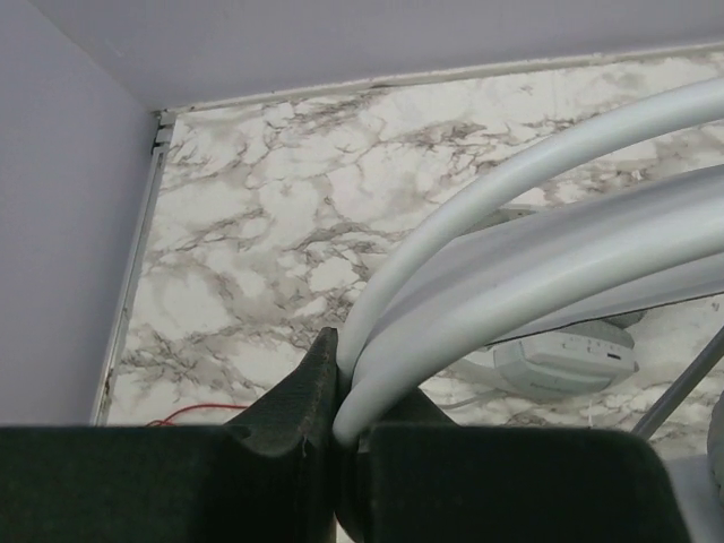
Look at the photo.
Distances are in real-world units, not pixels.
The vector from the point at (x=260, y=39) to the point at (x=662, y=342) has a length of 55.8 centimeters.
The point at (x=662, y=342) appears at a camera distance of 44.1 centimeters.
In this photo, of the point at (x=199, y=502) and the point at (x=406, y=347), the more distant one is the point at (x=406, y=347).
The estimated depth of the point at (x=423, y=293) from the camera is 9.9 centimeters.
